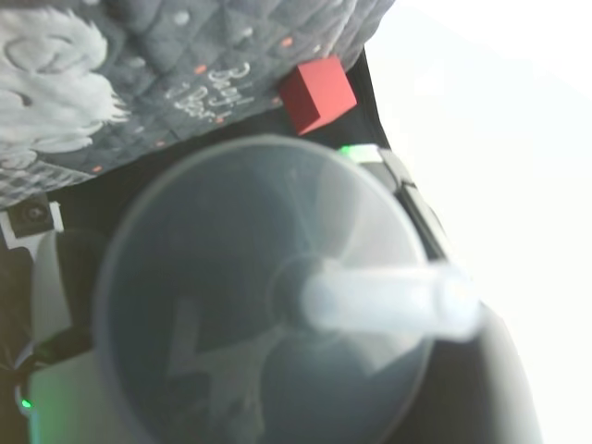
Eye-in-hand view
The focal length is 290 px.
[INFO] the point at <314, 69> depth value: 0.268 m
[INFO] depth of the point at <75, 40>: 0.120 m
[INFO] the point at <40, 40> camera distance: 0.111 m
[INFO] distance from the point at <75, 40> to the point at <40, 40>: 0.013 m
